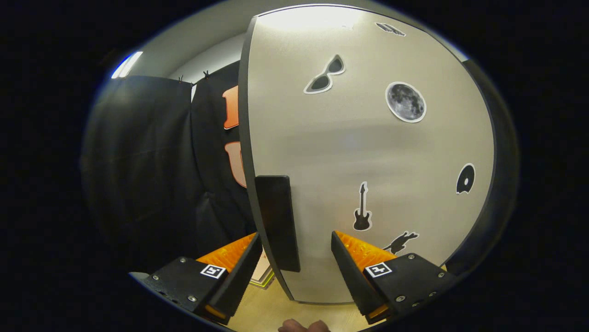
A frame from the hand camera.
Operator: Estimate, in the real 3D scene, the distance from point column 345, row 255 to point column 350, row 249.
Robot: 1.2 centimeters
Operator: Work out how far point column 357, row 243 is from the camera's viewpoint.
Robot: 11.5 centimeters
Operator: Would point column 350, row 249 be more than 5 centimeters from the camera in this shot? (Y/N)
Robot: Y
Operator: which is deeper point column 210, row 268 or point column 345, row 255
Robot: point column 345, row 255
